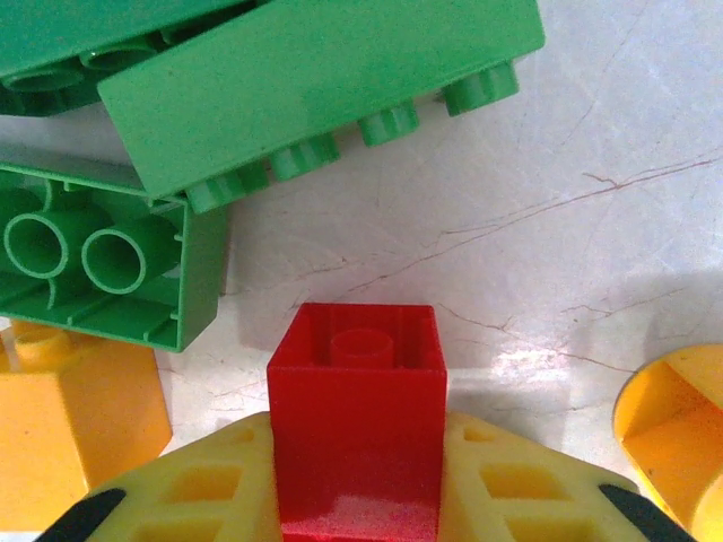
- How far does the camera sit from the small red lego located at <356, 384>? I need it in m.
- 0.077 m
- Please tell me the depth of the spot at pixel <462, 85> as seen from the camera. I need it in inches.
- 2.6 in
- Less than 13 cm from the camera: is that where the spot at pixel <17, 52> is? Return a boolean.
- True
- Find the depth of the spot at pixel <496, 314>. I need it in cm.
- 10.4 cm
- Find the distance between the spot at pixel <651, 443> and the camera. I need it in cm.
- 10.3 cm
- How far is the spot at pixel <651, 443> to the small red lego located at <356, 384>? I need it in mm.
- 77 mm
